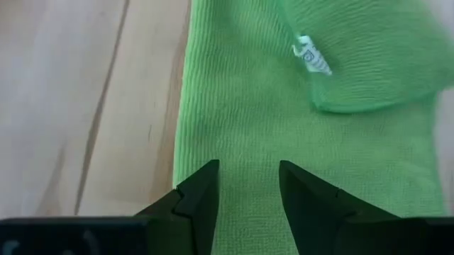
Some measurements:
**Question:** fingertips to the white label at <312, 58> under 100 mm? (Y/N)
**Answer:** Y

